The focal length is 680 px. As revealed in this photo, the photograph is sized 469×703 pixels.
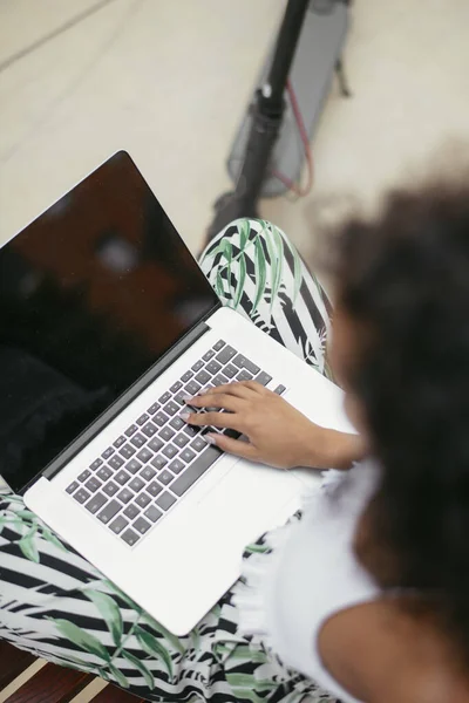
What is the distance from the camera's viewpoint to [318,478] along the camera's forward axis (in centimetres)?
70

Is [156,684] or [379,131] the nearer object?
[156,684]

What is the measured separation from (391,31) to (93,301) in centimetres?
129

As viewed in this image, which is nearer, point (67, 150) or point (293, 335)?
point (293, 335)

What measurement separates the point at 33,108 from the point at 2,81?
97 millimetres

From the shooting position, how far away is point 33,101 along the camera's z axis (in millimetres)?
1453

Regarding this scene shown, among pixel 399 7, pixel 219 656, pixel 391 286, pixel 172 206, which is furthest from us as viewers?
pixel 399 7

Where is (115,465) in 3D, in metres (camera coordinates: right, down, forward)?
(-0.12, 0.12, 0.71)

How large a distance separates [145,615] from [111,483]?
14 centimetres

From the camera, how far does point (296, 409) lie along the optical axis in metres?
0.72

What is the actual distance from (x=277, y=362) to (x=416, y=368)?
42cm

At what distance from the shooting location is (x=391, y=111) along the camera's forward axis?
153 centimetres

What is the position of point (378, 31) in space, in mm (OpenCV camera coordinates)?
(343, -765, 1623)

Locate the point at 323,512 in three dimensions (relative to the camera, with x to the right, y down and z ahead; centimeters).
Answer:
(7, 13, 55)

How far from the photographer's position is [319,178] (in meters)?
1.44

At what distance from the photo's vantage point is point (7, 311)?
627 mm

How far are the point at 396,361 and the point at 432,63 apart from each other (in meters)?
1.45

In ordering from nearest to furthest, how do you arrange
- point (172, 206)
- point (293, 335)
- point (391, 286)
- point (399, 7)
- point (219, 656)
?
point (391, 286) < point (219, 656) < point (293, 335) < point (172, 206) < point (399, 7)

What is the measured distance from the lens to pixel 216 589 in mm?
646

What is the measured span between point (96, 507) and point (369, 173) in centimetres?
103

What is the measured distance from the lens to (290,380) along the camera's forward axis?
76 cm

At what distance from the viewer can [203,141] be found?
145 cm

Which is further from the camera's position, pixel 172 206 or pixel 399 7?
pixel 399 7
